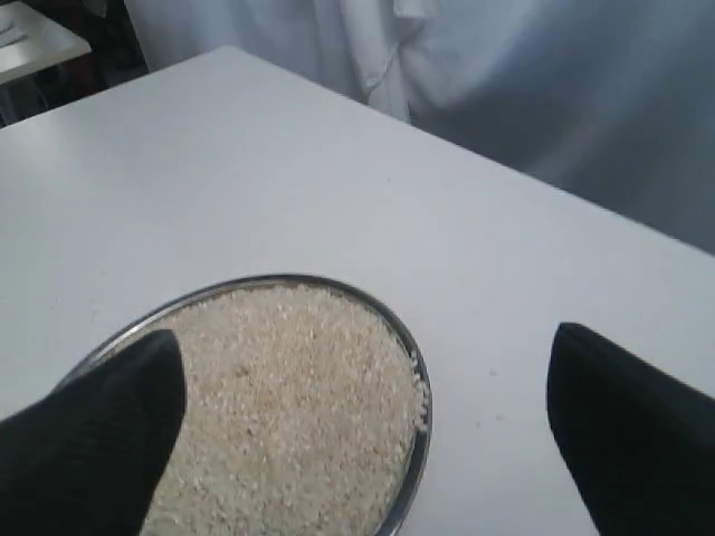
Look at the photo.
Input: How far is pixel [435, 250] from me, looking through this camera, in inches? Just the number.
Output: 17.4
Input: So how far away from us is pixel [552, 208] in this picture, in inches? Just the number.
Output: 18.2
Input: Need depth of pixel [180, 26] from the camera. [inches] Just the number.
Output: 50.6
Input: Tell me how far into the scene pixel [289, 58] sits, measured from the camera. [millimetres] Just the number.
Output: 1142
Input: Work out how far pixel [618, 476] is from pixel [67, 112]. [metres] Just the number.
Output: 1.004
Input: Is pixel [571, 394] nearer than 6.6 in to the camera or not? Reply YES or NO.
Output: YES
